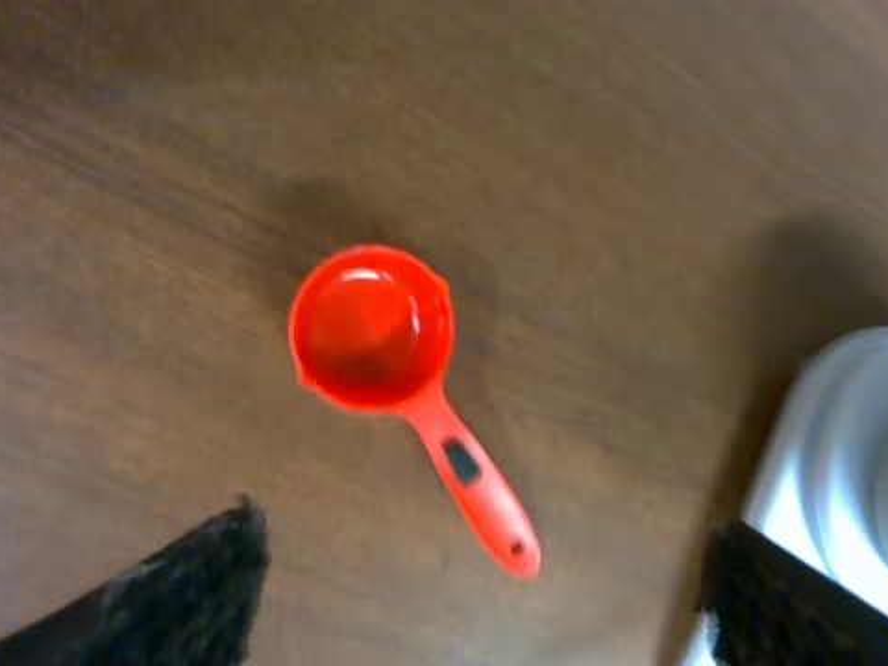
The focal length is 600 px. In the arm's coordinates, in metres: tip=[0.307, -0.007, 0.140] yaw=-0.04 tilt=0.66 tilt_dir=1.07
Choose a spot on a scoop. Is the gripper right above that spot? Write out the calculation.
Scoop: pixel (372, 306)
Spot straight below the gripper: (367, 464)
Error right in the picture: about -0.002 m
Error up in the picture: about 0.061 m
Picture right, in the arm's axes = (cos(yaw), sin(yaw)) = (cos(-0.04), sin(-0.04)) = (0.999, -0.040)
Picture up, in the arm's axes = (-sin(yaw), cos(yaw)) = (0.040, 0.999)
Move = error right * picture right + error up * picture up = -0.002 * (0.999, -0.040) + 0.061 * (0.040, 0.999) = (0.000, 0.061) m
Target = tip + move = (0.307, -0.007) + (0.000, 0.061) = (0.307, 0.054) m
Distance to move = sqrt(0.000^2 + 0.061^2) = 0.061 m
Lined up (within 0.02 m)? 0.061 >= 0.02, so no
